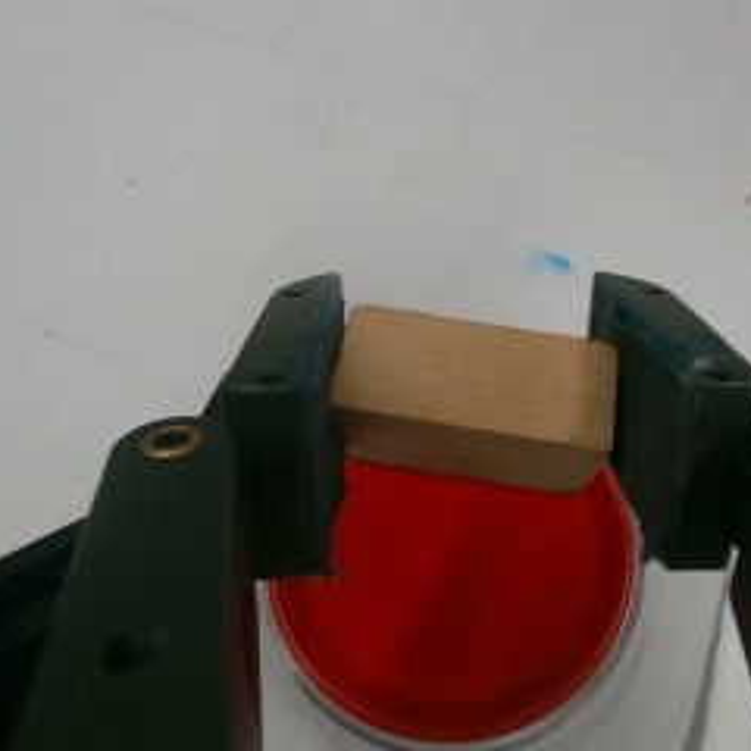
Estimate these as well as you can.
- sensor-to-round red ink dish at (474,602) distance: 13.5 cm
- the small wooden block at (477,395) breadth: 2.1 cm
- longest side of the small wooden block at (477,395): 3.7 cm
